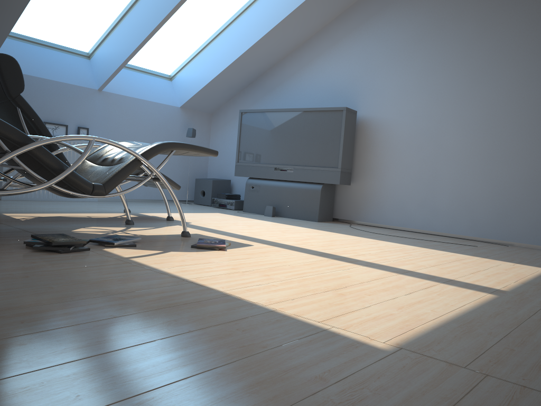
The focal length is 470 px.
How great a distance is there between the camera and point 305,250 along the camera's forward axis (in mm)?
3377

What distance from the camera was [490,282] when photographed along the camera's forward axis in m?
2.69

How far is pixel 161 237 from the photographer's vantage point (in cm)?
346

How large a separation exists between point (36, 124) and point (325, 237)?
2.58 metres

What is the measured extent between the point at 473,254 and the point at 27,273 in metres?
3.37

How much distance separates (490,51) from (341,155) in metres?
1.97

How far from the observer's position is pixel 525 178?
15.8 feet

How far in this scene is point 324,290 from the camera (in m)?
2.15

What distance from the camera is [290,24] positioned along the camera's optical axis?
6179 mm

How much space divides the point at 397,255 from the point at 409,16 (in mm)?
3489

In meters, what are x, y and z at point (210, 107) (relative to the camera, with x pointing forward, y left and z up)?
(7.65, 0.98, 1.56)

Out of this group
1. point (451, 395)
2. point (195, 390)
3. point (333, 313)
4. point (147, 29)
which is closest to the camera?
point (195, 390)

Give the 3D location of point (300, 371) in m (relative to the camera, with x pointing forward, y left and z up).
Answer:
(1.21, -0.08, -0.43)

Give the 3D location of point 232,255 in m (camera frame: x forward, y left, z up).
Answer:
(2.92, 0.24, -0.32)

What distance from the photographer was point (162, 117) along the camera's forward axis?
714cm

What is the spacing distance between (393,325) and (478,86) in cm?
425

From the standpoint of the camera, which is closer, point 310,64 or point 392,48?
point 392,48

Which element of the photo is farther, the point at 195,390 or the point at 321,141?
the point at 321,141

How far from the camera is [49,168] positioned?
283cm

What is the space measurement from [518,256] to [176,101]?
5326 mm

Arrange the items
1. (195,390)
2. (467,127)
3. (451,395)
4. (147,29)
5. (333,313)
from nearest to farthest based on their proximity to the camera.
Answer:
(195,390) < (451,395) < (333,313) < (467,127) < (147,29)

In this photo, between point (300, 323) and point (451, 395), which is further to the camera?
point (300, 323)

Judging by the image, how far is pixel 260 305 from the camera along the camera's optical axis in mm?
1812
